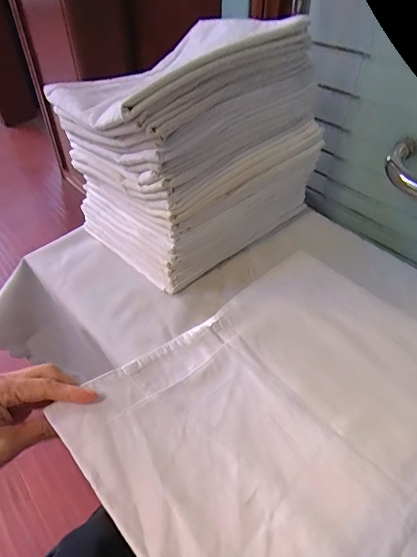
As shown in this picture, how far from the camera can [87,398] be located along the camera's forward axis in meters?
0.399

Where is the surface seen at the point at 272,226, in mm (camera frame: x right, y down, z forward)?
(98, -79, 632)

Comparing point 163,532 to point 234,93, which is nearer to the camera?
point 163,532

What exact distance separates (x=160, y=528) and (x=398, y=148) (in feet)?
1.722

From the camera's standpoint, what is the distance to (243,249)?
0.606 m

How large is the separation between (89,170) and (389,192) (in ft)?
1.634

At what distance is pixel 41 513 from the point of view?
1.062 m

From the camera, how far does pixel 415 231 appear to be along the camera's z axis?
0.733 metres

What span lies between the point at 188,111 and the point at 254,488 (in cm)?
37.3

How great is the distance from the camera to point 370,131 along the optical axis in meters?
0.652

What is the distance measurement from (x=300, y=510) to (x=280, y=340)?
17.8 cm

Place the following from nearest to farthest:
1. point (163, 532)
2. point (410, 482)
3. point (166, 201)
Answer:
point (163, 532), point (410, 482), point (166, 201)

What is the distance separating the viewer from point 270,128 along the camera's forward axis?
53.0 cm

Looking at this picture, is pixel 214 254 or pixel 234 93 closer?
pixel 234 93

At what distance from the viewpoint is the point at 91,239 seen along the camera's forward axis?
24.78 inches

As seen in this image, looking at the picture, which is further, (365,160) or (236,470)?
(365,160)

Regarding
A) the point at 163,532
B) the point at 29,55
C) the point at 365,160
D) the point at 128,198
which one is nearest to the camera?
the point at 163,532

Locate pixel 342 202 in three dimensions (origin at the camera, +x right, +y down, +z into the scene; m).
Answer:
(0.234, -0.132, 0.721)

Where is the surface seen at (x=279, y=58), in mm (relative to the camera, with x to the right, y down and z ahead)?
(85, -265, 499)

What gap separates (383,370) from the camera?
0.452m

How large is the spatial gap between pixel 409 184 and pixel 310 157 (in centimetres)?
13.8

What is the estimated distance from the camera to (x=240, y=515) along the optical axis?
13.80 inches

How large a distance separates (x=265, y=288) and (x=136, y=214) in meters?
0.193
